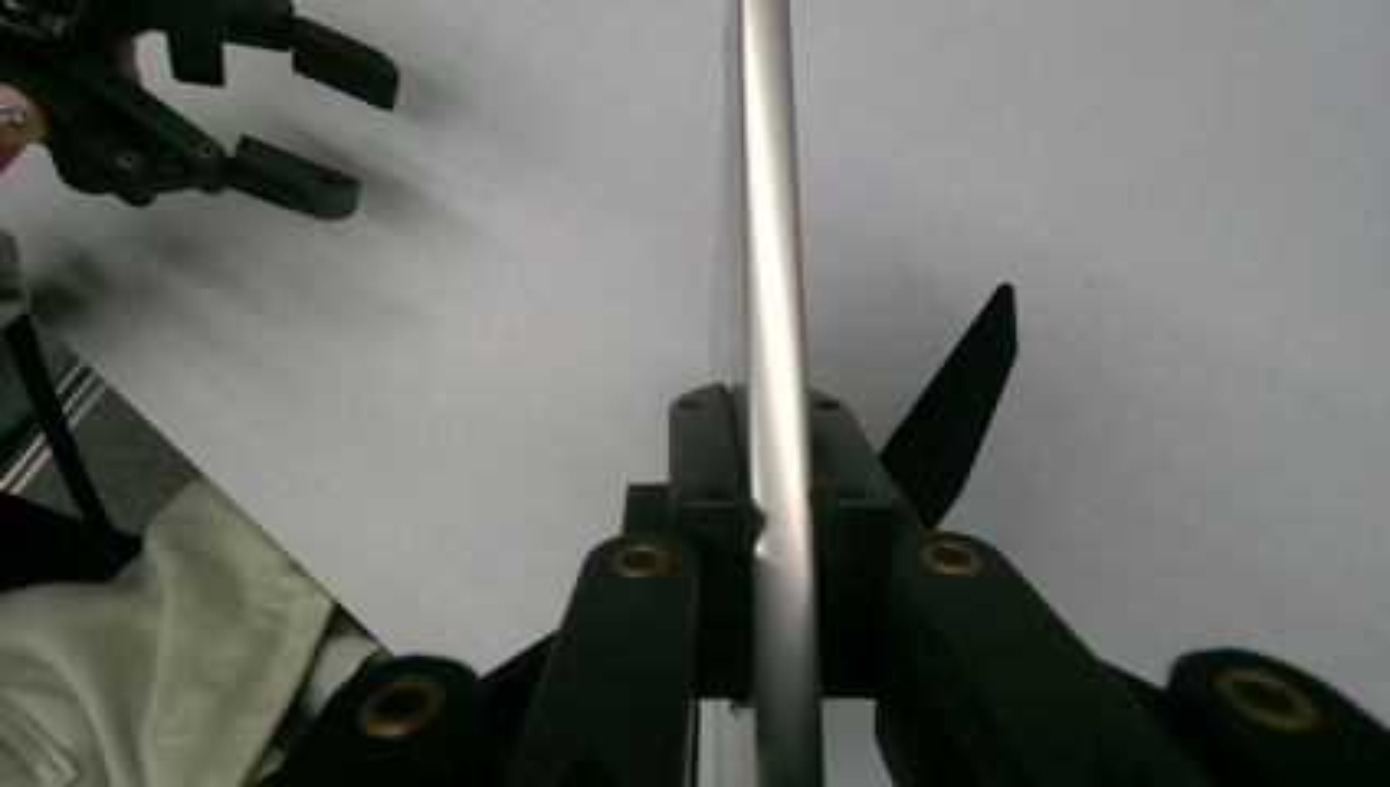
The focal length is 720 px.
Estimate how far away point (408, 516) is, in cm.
28.1
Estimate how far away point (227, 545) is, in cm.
36.2
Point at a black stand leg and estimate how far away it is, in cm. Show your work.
Location: (949, 401)
Endpoints: (931, 379), (989, 421)
Apparent span = sqrt((989 - 931)**2 + (421 - 379)**2) = 72 px
Physical span ~ 2.4 cm
Distance = focal length * physical span / apparent span = 720 * 2.4 / 72 = 24.0 cm
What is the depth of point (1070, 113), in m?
0.27
